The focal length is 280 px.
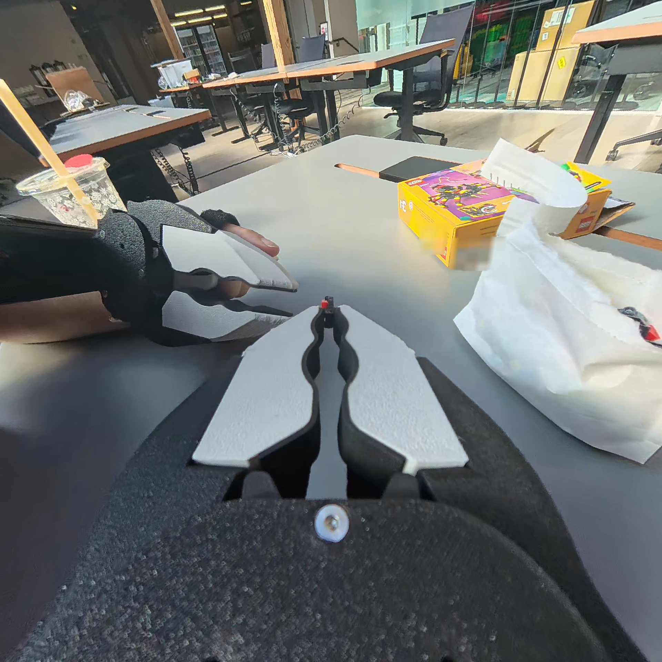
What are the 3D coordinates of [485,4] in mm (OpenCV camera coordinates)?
(1598, -3365, 2864)

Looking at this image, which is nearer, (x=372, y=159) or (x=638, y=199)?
(x=638, y=199)

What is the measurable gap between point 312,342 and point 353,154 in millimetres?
652

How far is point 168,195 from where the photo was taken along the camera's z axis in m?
1.588

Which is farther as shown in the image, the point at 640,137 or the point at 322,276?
the point at 640,137

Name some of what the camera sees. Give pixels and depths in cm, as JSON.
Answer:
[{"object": "white paper bag", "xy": [559, 322], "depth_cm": 14.9}, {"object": "grey table", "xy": [322, 214], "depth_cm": 43.1}, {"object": "yellow lego box", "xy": [455, 208], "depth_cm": 27.7}, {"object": "straw", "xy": [58, 168], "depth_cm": 32.9}]

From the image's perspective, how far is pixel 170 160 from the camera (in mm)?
4136

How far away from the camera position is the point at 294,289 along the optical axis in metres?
0.160

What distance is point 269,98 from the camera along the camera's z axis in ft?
11.297

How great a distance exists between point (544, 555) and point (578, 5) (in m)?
4.409

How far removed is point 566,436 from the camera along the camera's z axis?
166mm

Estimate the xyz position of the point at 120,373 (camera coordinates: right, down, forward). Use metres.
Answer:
(-0.201, 0.040, 0.265)

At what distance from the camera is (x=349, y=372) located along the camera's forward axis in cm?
10.4

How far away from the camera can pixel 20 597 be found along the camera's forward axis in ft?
0.510

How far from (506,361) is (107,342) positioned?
1.239 feet

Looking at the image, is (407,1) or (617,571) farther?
(407,1)

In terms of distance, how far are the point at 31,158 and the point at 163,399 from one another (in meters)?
7.381

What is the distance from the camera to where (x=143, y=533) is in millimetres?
51
